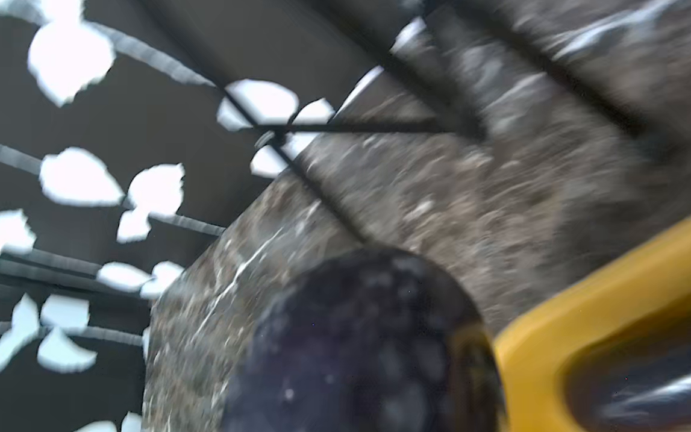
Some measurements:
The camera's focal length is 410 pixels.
Input: The surface at (609, 59) — depth?
Output: Somewhere near 266 millimetres.
Input: Camera distance of the surface at (461, 51)?
Output: Somewhere near 363 millimetres.
Input: How far are the surface at (520, 262) and the surface at (402, 243) from each other?
Output: It comes to 104 millimetres.
Input: Please tell me the depth of the surface at (127, 34) as seen from the camera.
Output: About 408 millimetres from the camera.
Input: Depth estimate for the surface at (402, 243), please.
Output: That's 346 millimetres.
Input: Relative to the camera, is the surface at (67, 353) nearer than the surface at (543, 407)? True or false?
Output: false
Input: depth of the surface at (520, 262)
Output: About 266 millimetres.
